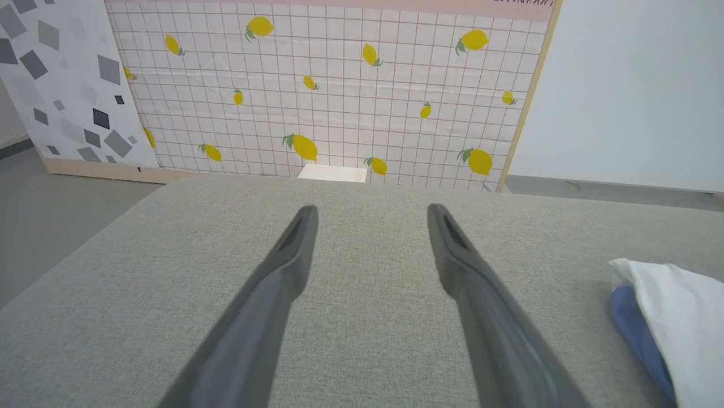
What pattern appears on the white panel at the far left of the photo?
Grey and black squares
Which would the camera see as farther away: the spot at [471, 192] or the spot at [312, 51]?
The spot at [312, 51].
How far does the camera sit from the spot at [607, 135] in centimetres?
About 103.9 cm.
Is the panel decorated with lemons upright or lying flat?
Upright
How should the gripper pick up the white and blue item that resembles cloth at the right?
Pinch a raised fold of the material gently between the fingers and lift it slowly.
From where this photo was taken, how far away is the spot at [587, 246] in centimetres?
About 33.1 cm.
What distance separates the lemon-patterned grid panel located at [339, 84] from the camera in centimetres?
About 85.4 cm.
